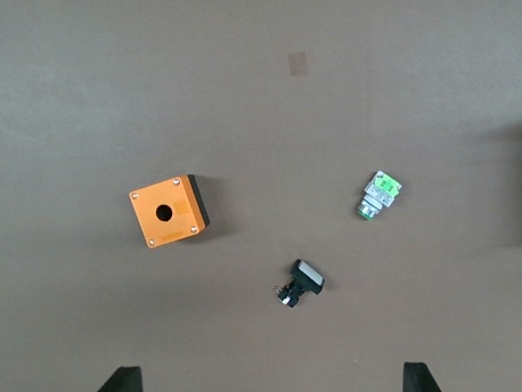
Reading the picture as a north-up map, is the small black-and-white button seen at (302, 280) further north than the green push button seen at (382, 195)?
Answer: no
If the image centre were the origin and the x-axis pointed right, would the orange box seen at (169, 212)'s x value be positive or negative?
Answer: negative
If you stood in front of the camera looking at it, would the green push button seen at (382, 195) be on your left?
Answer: yes
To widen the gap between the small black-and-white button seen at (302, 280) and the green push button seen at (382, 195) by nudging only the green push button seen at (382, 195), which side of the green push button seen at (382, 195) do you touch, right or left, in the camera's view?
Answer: left
